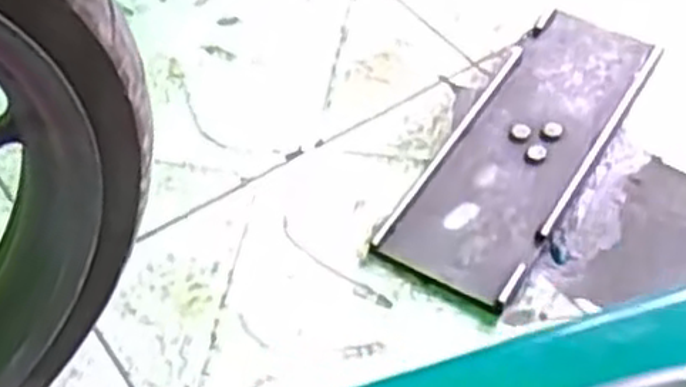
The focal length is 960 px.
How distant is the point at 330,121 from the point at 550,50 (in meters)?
0.265

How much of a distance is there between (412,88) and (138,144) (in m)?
0.484

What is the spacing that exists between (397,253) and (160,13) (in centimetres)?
44.2

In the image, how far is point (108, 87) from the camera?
0.565 meters

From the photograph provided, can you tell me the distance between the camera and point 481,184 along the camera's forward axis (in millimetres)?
945

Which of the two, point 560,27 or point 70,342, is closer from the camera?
point 70,342

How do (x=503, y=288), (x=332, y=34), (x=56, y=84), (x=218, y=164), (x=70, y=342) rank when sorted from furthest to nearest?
(x=332, y=34) > (x=218, y=164) > (x=503, y=288) > (x=70, y=342) > (x=56, y=84)

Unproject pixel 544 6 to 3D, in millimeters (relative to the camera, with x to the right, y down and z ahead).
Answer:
(242, -225, 1163)

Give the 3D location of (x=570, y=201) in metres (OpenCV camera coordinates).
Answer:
(0.221, 0.008, 0.940)

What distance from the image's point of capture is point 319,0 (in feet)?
3.745

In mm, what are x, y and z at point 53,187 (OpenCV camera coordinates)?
(-195, -4, 641)

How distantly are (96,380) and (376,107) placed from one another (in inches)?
16.24

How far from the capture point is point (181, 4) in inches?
44.83

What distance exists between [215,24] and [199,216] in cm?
28.7

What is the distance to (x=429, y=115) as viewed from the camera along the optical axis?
1.020 meters

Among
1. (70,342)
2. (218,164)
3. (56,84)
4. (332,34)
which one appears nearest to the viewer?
(56,84)

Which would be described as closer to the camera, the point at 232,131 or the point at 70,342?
the point at 70,342

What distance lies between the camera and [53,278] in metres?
0.658

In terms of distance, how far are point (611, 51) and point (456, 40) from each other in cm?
17.2

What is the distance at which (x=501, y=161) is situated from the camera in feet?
3.159

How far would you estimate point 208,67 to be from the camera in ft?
3.510

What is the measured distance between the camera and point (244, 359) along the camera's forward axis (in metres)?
0.836

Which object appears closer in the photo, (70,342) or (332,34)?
(70,342)
